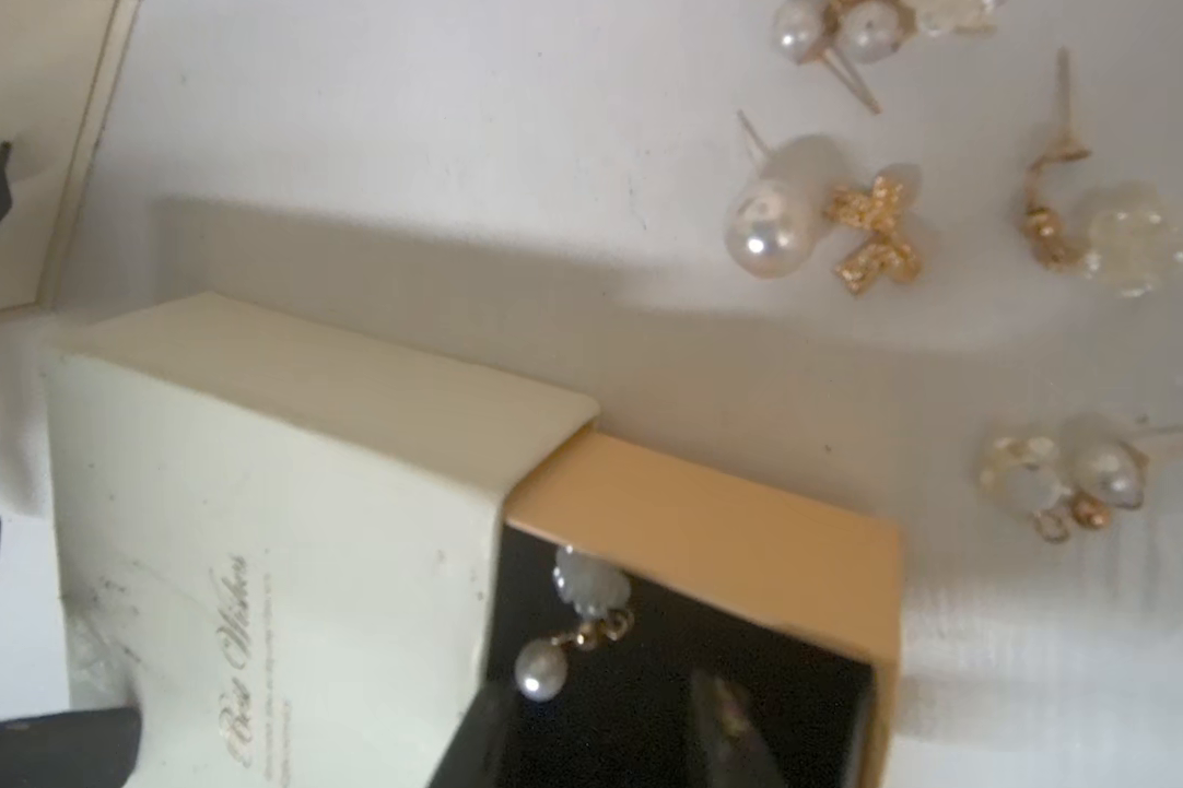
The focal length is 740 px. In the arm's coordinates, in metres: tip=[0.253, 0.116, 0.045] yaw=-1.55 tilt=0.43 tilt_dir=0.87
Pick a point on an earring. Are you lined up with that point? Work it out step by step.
Earring: at (590, 585)
Spot straight below the gripper: (589, 716)
Gap right in the image ≈ -0.001 m
Gap up in the image ≈ 0.018 m
Image right, in the arm's axes = (cos(yaw), sin(yaw)) = (cos(-1.55), sin(-1.55)) = (0.021, -1.000)
Image up, in the arm's axes = (-sin(yaw), cos(yaw)) = (1.000, 0.021)
Move = gap right × image right + gap up × image up = -0.001 × (0.021, -1.000) + 0.018 × (1.000, 0.021) = (0.018, 0.001) m
New position = tip + move = (0.253, 0.116) + (0.018, 0.001) = (0.271, 0.117) m
Length of the move = √(0.018² + 0.001²) = 0.018 m
Lined up (within 0.02 m)? 0.018 < 0.02, so yes
